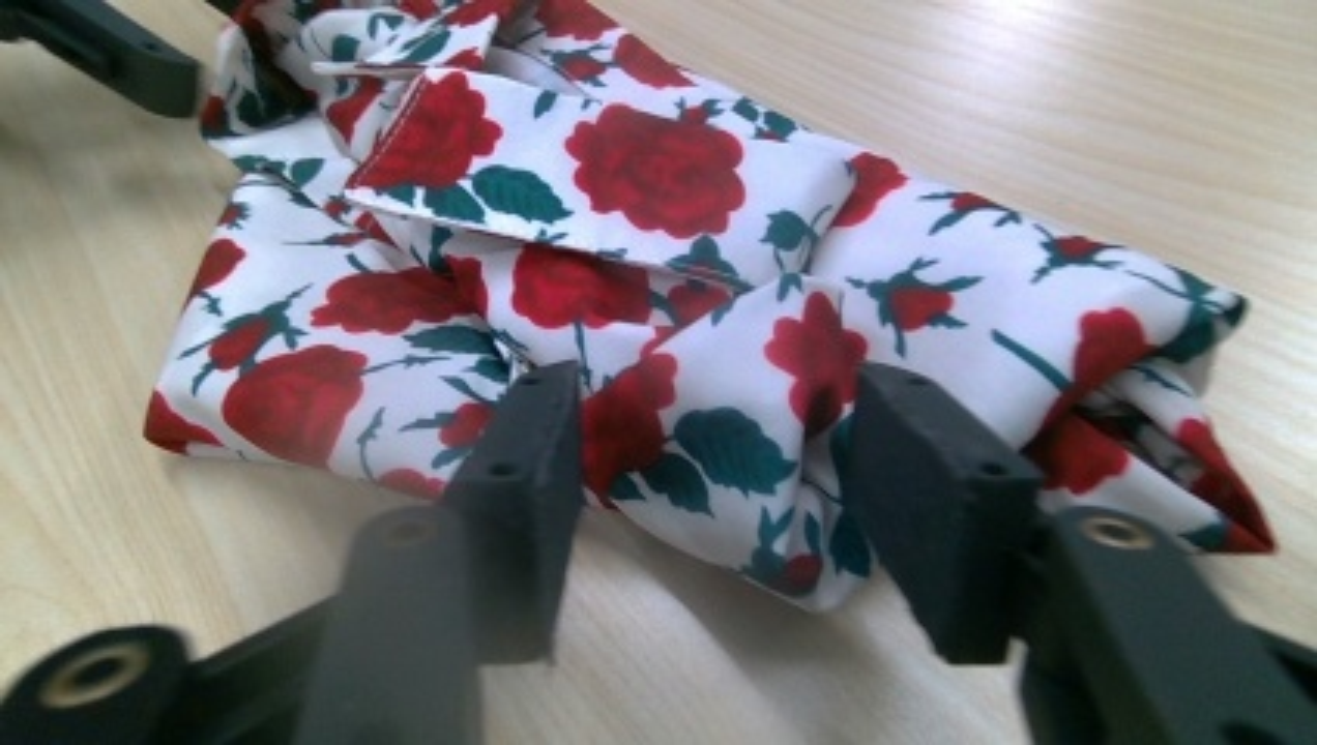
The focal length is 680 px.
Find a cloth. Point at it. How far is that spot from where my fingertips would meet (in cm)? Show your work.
Where the fingertips would meet: at (710, 411), depth ≈ 11.2 cm
Cloth: at (523, 203), depth ≈ 14.1 cm
Forward = object depth − fingertip depth = 14.1 − 11.2 = 2.9 cm
Right of the fingertips ≈ -3.7 cm
Down from the fingertips ≈ -4.2 cm
Distance = √(forward² + right² + down²) = √(2.9² + (-3.7)² + (-4.2)²) = 6.3 cm
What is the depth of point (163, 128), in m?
0.24
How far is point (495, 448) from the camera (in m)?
0.07
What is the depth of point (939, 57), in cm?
23.3
